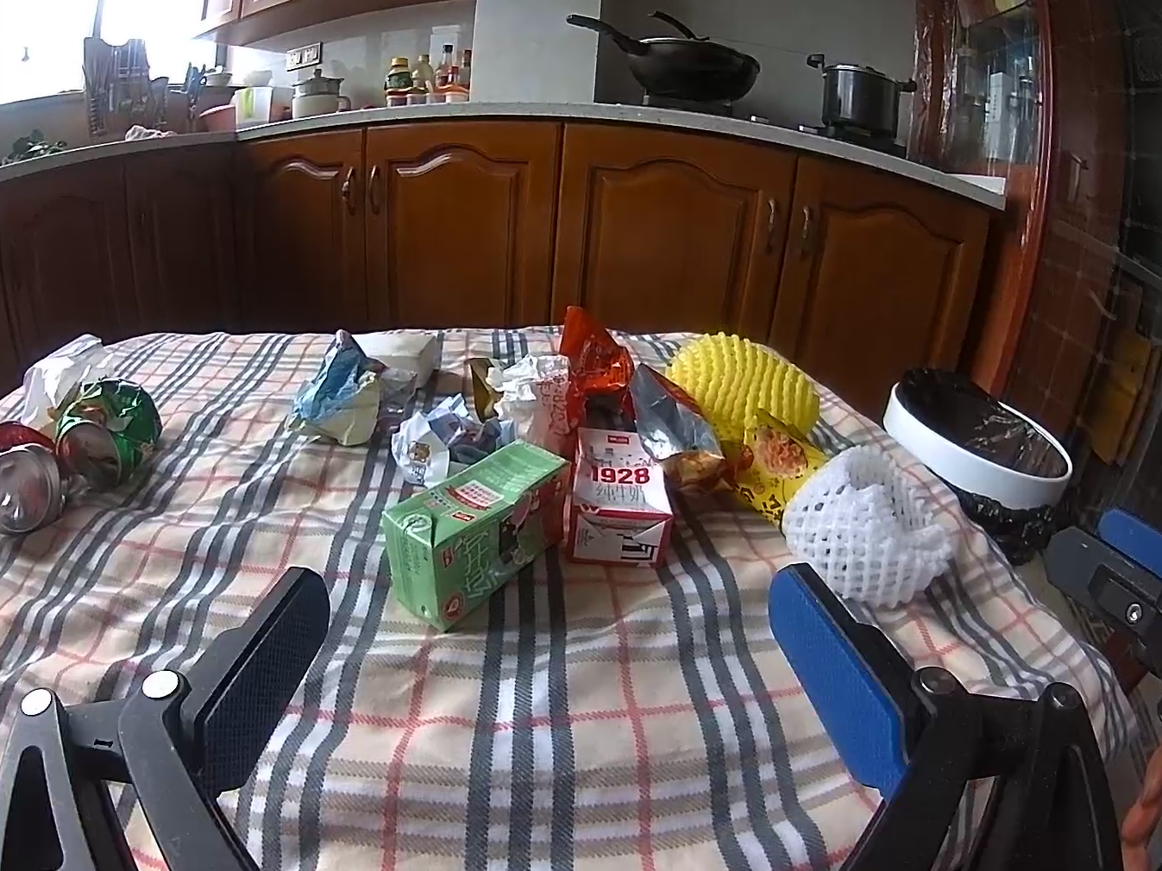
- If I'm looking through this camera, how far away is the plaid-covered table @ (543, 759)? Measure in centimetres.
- 14.6 cm, roughly.
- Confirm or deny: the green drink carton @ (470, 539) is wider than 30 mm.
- Yes
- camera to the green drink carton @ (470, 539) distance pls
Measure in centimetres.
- The depth is 19.5 cm.
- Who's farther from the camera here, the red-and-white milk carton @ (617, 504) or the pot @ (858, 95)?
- The pot is farther.
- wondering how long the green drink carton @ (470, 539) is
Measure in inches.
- It's 3.5 in long.
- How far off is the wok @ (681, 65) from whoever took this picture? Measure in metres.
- Looks like 0.976 m.
